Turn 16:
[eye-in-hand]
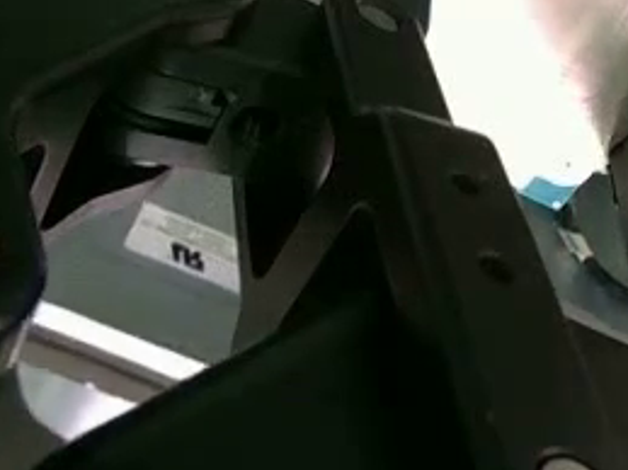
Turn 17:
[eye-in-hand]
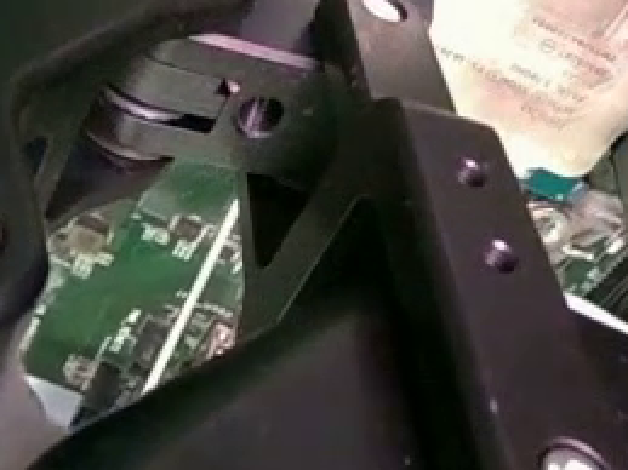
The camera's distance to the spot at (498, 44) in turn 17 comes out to 14.3cm.
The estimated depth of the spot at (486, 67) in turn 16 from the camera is 14.6cm.
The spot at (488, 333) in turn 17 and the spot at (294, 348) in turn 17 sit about 1.4cm from each other.
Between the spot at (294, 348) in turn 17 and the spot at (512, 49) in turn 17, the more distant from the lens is the spot at (512, 49) in turn 17.
